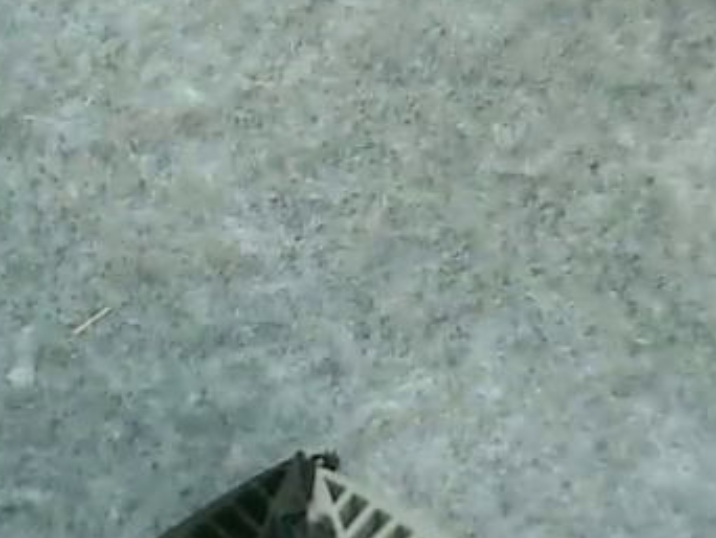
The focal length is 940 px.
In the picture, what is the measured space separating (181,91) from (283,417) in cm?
5.3

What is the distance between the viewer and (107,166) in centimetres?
14.6

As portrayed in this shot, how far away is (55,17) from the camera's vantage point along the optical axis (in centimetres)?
15.1

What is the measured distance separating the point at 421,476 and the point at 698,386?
4.0cm

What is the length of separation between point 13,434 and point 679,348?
0.098 meters

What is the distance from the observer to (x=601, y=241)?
0.137 metres

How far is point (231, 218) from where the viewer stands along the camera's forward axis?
14.3 centimetres

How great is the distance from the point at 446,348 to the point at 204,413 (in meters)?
0.037

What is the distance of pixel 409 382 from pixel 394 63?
0.048 m

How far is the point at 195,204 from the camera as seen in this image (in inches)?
5.65

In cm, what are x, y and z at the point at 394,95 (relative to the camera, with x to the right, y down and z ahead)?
(0.5, -2.6, 14.4)

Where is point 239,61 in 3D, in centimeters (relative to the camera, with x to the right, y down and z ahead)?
(-1.8, -3.2, 14.7)

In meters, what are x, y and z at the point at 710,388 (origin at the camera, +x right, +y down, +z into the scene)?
(0.049, 0.017, 0.132)

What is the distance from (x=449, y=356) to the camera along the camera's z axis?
136mm

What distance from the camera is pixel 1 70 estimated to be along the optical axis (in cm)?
15.0

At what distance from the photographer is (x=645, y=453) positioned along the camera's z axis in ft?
0.429

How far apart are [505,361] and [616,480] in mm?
22

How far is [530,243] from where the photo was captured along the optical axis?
0.453ft
